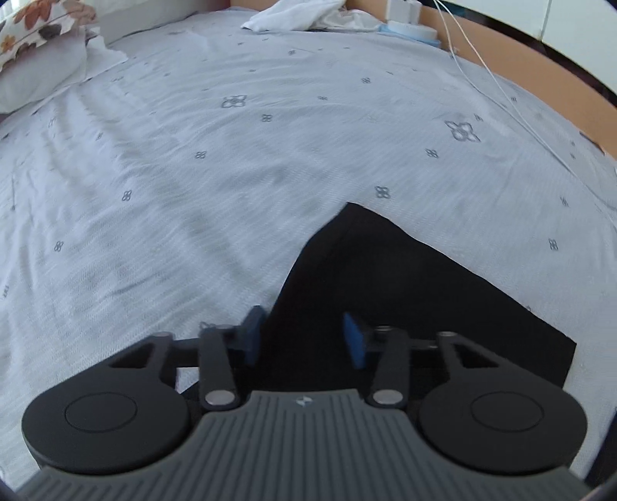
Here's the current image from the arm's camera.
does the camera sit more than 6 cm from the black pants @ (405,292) Yes
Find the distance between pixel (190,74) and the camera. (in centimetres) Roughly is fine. Maybe 39 cm.
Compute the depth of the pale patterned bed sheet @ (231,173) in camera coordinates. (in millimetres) Looks like 232 mm.
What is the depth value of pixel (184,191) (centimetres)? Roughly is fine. The depth is 22 cm.
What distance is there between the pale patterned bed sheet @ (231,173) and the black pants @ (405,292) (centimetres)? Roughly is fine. 17 cm
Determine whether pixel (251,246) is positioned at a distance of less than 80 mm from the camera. No
